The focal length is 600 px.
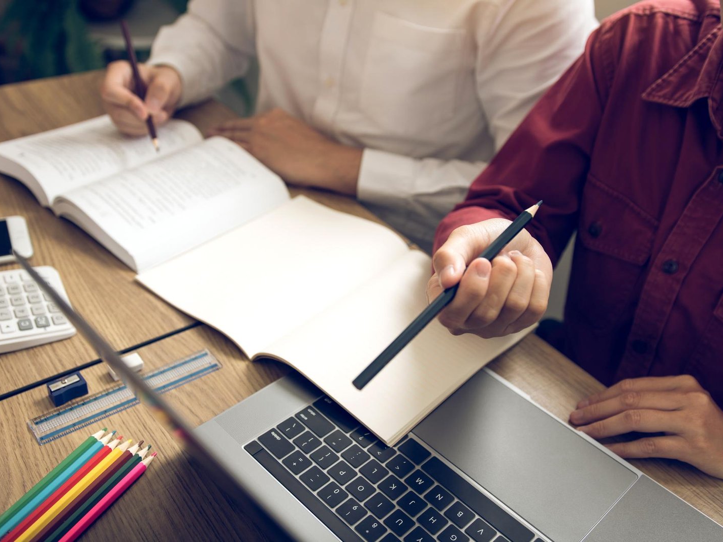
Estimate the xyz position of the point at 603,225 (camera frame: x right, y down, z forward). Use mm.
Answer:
(332, -62, 827)

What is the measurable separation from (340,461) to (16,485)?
11.1 inches

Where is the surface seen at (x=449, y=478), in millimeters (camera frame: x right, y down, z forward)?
(81, 191, 553)

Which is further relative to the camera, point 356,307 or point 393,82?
point 393,82

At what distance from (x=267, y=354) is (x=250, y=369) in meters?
0.03

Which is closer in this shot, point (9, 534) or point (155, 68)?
point (9, 534)

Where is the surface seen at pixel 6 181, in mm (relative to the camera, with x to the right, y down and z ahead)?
(-540, -137, 907)

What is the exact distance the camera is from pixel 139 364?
64 centimetres

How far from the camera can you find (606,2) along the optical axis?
1165 millimetres

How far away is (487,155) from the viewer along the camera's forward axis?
117 cm

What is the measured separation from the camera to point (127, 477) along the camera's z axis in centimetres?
52

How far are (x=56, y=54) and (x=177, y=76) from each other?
113cm

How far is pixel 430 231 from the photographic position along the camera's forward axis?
1.12 meters

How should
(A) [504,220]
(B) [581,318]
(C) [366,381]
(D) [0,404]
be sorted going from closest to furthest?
(C) [366,381] → (D) [0,404] → (A) [504,220] → (B) [581,318]

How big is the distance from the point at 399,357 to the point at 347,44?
2.11 feet

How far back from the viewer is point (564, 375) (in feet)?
2.24

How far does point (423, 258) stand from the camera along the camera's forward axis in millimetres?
800

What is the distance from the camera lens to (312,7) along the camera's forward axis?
3.56 feet

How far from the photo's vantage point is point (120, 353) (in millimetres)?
663

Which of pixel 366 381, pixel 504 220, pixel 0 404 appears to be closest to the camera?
pixel 366 381

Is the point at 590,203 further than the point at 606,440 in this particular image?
Yes

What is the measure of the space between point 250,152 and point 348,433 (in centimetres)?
59

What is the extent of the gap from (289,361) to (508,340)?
258mm
